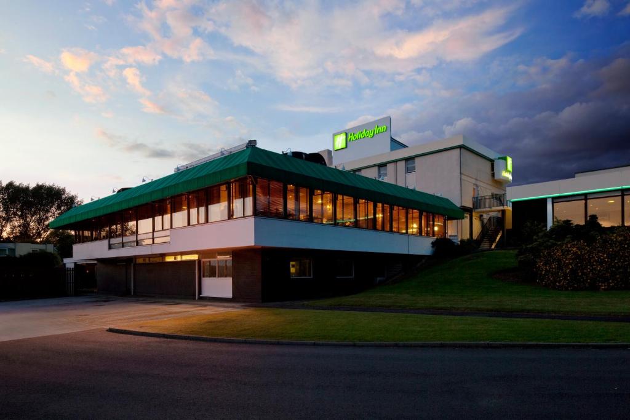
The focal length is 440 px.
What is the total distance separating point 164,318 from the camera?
1761 cm

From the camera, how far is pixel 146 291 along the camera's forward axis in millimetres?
32188

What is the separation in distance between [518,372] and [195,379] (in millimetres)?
5850

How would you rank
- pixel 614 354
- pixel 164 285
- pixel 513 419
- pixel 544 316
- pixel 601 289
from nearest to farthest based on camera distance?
pixel 513 419
pixel 614 354
pixel 544 316
pixel 601 289
pixel 164 285

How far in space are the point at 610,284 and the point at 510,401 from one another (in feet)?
60.5

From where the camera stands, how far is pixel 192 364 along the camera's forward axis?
920 centimetres

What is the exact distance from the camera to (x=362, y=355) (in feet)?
32.6

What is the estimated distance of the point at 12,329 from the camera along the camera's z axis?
53.4ft

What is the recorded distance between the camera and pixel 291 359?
9.62m

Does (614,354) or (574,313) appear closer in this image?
(614,354)

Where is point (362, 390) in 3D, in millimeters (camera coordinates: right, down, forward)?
(763, 2894, 6992)

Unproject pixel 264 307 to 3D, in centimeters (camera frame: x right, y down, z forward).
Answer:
(-238, 458, 2047)

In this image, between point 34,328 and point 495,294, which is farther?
point 495,294

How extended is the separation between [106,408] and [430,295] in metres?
18.3

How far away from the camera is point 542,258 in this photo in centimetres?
2370

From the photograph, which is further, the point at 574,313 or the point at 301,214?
the point at 301,214

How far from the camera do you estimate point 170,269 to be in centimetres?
2978

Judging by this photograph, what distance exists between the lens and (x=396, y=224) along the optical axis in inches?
1276

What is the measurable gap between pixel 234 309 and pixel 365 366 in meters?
13.0

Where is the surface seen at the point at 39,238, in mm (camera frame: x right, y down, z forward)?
(-44880, 4714, 71250)

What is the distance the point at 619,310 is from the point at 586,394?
10.7m

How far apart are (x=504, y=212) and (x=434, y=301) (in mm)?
27663

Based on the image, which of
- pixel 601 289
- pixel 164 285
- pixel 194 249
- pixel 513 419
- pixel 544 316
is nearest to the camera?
pixel 513 419
